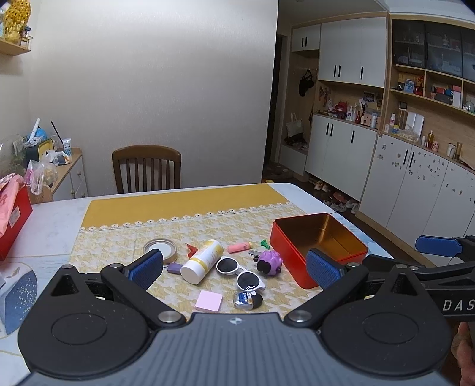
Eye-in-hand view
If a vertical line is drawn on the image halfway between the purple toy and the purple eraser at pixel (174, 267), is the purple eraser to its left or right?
left
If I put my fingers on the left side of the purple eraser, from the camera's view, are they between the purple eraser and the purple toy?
no
